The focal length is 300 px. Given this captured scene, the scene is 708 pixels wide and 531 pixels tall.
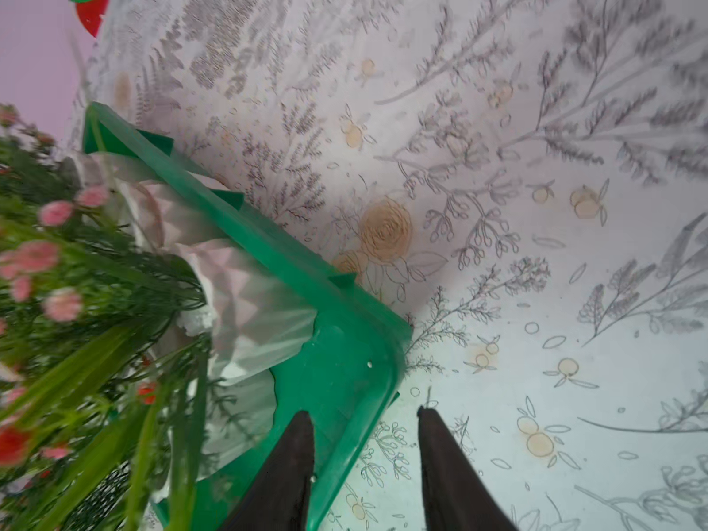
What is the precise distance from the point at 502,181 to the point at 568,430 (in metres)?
0.12

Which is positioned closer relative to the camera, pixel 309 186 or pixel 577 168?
pixel 577 168

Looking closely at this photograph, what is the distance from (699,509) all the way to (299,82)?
0.32m

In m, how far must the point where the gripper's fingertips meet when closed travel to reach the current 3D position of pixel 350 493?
0.17

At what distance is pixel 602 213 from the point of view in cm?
13.6

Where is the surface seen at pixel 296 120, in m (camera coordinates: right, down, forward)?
(-0.045, -0.106, 0.234)

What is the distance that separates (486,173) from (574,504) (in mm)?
166

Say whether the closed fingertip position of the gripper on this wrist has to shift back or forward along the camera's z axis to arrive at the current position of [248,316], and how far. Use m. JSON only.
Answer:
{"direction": "forward", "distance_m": 0.078}

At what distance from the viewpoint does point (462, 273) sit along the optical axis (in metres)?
0.17

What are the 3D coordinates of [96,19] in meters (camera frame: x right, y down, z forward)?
(-0.366, -0.327, 0.430)

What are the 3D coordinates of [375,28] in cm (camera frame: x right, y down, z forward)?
(1.5, -14.6, 19.4)

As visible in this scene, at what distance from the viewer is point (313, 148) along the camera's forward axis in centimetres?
22.7

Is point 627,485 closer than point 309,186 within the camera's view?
Yes

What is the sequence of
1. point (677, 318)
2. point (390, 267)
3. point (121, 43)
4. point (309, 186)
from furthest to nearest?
1. point (121, 43)
2. point (309, 186)
3. point (390, 267)
4. point (677, 318)

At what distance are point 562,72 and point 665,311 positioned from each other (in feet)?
0.37

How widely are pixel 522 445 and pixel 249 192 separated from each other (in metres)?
0.26

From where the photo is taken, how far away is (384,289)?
0.20 metres

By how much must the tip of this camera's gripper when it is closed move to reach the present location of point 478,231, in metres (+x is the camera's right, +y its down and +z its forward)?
(0.067, -0.067, 0.070)

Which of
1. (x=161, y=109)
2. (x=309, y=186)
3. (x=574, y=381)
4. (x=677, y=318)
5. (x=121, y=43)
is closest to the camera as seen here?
(x=677, y=318)

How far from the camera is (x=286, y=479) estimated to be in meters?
0.07

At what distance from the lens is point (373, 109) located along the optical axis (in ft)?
0.65

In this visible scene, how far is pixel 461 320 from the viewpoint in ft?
0.57

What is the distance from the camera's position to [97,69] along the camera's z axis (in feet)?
1.40

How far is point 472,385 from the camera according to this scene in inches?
6.77

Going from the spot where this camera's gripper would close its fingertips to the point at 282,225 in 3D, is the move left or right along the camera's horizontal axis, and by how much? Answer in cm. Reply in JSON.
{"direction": "left", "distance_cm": 6.2}

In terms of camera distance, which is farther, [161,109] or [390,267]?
[161,109]

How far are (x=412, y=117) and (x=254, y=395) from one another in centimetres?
21.9
